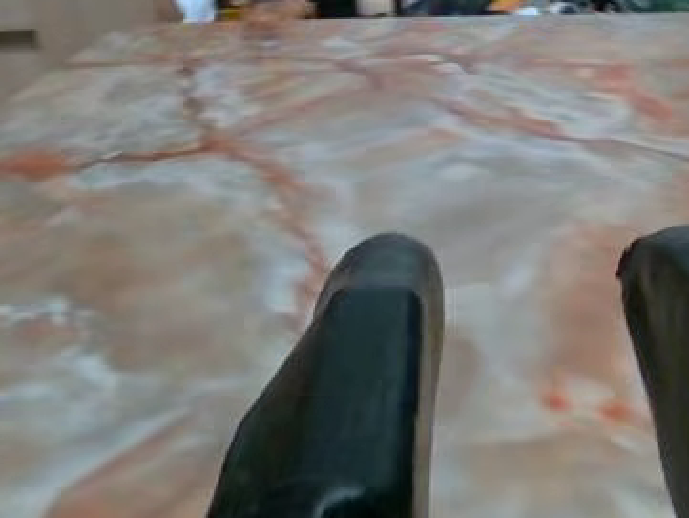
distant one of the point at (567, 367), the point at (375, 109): The point at (375, 109)
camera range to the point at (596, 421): 27.7 centimeters
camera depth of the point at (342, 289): 8.4 centimeters
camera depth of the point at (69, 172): 52.4 centimeters
